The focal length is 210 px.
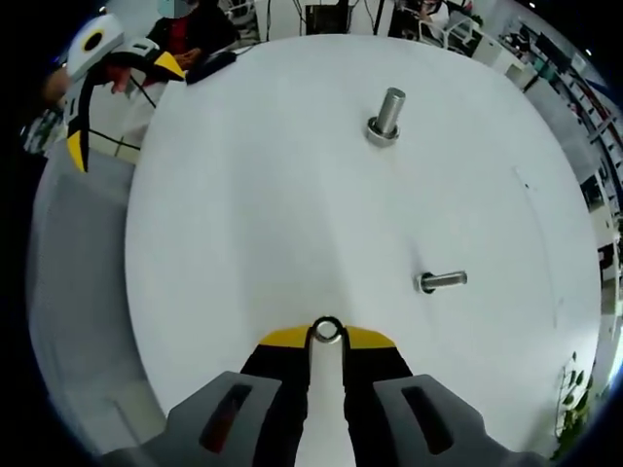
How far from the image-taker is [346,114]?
21.6 centimetres

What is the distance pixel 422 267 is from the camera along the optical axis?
0.551 ft

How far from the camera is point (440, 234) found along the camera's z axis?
176 millimetres

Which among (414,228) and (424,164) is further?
(424,164)

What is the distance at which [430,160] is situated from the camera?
0.200 metres

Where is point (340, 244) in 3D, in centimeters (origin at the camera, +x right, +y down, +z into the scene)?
(1.8, 0.5, 17.3)

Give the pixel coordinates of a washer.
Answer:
(317,329)

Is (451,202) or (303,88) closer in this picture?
(451,202)

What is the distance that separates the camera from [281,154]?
0.649ft

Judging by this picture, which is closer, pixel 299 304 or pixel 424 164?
pixel 299 304

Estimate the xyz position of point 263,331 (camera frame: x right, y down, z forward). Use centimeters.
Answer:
(-4.6, 7.6, 15.3)

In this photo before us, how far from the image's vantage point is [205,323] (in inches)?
6.01

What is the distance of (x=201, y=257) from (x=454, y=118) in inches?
14.92

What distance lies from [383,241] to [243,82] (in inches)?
12.27

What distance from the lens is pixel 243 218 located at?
17.9cm

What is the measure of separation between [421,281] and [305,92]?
26.6cm

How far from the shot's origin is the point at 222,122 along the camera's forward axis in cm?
21.5

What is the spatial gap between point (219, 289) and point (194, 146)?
0.179 m
